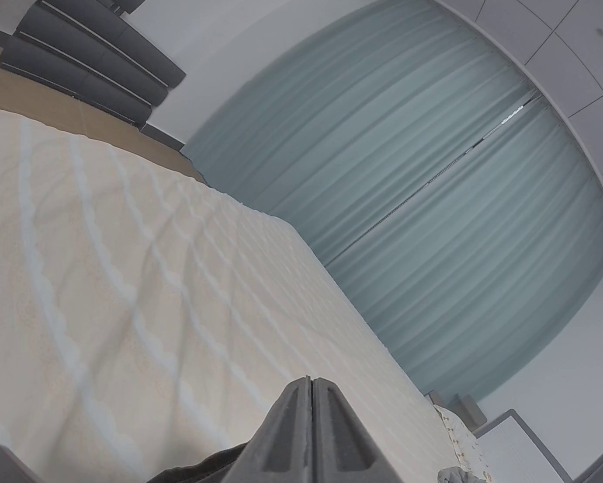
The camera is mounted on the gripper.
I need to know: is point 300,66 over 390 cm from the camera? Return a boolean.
False
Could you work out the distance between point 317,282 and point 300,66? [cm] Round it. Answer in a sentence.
Going straight from point 317,282 to point 300,66 covers 176 cm.
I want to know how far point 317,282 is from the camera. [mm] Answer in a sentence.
Along the camera's viewing axis, point 317,282 is 881 mm out.
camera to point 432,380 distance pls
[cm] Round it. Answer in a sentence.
Point 432,380 sits 137 cm from the camera.
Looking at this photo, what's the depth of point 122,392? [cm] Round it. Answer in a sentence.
Point 122,392 sits 12 cm from the camera.
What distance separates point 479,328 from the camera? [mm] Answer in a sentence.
Looking through the camera, point 479,328 is about 1286 mm away.
